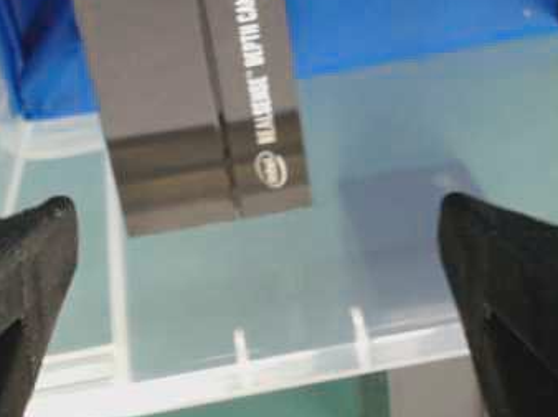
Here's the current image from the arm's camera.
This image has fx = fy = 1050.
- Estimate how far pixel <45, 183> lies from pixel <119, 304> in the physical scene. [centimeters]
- That's roughly 7.8cm.
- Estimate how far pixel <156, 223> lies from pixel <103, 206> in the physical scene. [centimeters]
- That's roughly 3.9cm.
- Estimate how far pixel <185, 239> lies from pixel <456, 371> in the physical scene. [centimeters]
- That's roughly 11.7cm.
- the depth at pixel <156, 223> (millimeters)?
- Close to 293mm.
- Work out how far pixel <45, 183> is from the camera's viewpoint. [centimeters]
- Roughly 34.5cm from the viewpoint.
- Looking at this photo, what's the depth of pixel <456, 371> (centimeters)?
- Roughly 36.7cm from the viewpoint.
